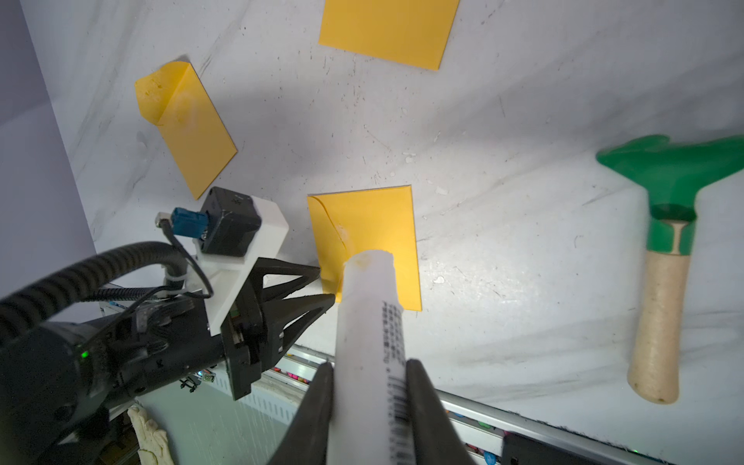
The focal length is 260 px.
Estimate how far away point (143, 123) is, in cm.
36.9
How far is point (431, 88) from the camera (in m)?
0.199
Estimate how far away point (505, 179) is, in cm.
19.2
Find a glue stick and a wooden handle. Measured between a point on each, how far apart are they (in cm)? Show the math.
Glue stick: at (370, 436), depth ~ 6.4 cm
Wooden handle: at (655, 365), depth ~ 15.8 cm
Gap across the image ~ 17.6 cm
Depth gap = 15.8 - 6.4 = 9.4 cm
Distance = sqrt(gap across the image**2 + depth gap**2) = sqrt(17.6**2 + 9.4**2) = 20.0 cm
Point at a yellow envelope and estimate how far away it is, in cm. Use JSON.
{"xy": [174, 100], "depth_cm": 32.7}
